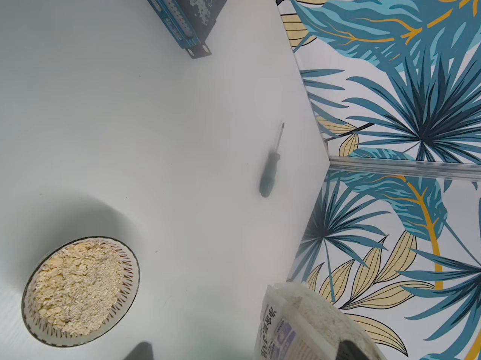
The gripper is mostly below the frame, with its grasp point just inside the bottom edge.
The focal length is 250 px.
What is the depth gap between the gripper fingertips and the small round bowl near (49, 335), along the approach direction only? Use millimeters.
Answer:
about 114 mm
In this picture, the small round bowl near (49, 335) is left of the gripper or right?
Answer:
left
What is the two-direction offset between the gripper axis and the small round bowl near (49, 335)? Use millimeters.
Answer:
left: 199 mm, down: 138 mm
